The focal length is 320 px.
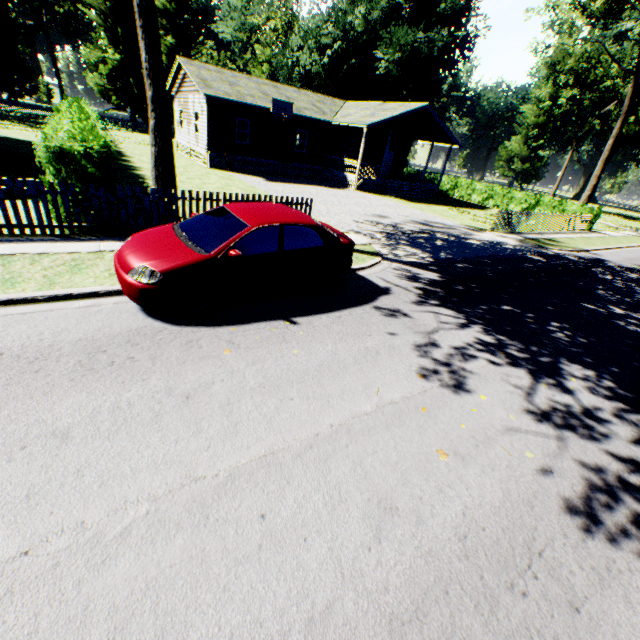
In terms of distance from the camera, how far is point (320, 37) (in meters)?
36.1

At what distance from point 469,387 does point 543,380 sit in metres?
1.65

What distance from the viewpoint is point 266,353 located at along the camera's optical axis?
5148mm

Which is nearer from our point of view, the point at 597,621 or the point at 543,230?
the point at 597,621

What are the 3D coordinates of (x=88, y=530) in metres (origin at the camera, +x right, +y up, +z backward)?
(-1.92, -1.75, -2.66)

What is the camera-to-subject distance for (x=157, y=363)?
4547 millimetres

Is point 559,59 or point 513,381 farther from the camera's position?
point 559,59

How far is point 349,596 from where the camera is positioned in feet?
8.36

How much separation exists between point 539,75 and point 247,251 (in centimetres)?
9653

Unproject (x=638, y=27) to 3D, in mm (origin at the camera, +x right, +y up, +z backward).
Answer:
(54618, 50159, -54875)

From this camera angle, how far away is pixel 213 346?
5.09 metres

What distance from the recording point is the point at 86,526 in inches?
106

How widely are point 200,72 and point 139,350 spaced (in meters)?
26.3

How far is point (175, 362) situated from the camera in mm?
4625

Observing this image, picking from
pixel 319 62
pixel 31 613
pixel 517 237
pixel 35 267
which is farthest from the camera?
pixel 319 62

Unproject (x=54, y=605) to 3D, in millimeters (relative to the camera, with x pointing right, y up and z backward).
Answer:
(-1857, -1997, -2238)

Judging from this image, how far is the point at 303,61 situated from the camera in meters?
38.4

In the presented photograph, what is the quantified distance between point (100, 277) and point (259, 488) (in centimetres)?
544

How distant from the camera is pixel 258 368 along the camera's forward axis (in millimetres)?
4793

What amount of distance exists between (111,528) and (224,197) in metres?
8.90

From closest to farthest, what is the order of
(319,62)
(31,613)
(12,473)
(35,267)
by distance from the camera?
(31,613)
(12,473)
(35,267)
(319,62)

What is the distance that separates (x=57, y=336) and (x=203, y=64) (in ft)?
92.7

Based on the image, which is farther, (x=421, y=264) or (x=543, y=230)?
(x=543, y=230)
